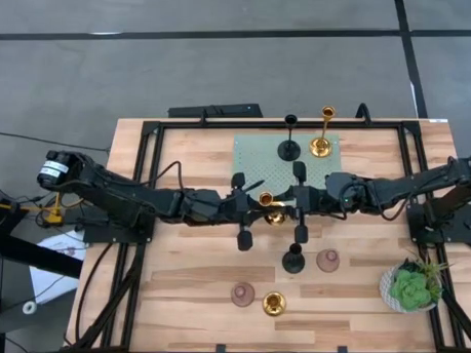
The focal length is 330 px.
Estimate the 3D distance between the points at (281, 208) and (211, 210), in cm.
16.1
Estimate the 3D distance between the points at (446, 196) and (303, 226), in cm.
40.0
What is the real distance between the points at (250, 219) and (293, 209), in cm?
10.2
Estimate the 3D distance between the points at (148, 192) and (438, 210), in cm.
74.5
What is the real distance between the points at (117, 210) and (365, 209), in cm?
63.6
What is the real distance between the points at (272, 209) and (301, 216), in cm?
7.2
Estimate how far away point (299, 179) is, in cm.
78.6
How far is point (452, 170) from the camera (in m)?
0.665
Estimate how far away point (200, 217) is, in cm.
70.1
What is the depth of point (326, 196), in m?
0.741
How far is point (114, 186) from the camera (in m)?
0.704
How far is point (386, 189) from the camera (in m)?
0.719
